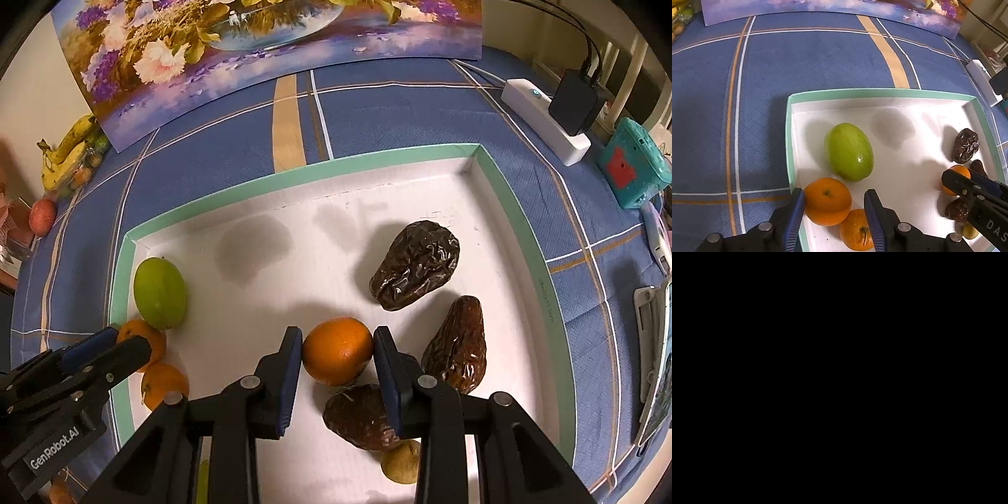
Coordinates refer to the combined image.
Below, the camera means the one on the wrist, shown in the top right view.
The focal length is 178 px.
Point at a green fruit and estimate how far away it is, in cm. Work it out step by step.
Position in the image: (848, 152)
Edge pixels: (838, 124), (859, 180)
Span in pixels = sqrt((859 - 838)**2 + (180 - 124)**2) = 60 px
Physical span ~ 5.0 cm
Depth = focal length * physical span / span in pixels = 178 * 5.0 / 60 = 14.8 cm
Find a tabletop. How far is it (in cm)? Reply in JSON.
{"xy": [685, 129], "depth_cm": 14.8}
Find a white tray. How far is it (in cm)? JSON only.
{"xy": [789, 145], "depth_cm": 13.9}
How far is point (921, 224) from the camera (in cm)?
16.0
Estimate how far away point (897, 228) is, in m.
0.07
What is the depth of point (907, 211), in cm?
16.3
